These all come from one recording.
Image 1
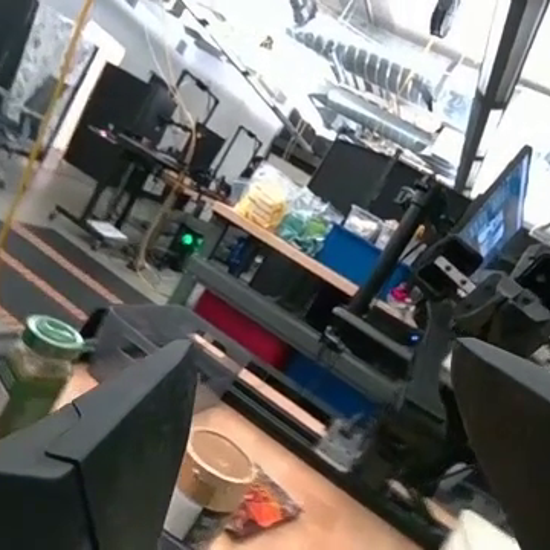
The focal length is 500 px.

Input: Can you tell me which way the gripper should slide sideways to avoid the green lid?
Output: Right.
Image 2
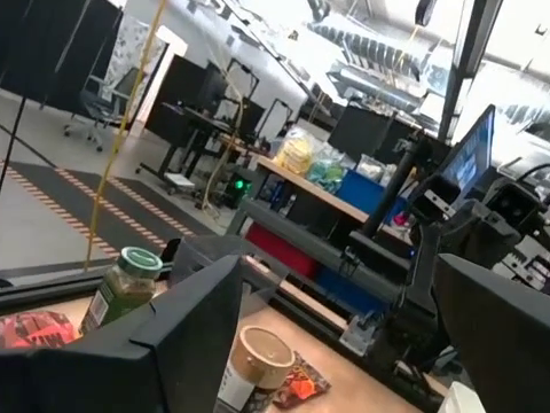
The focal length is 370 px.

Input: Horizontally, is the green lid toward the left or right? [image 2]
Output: Left.
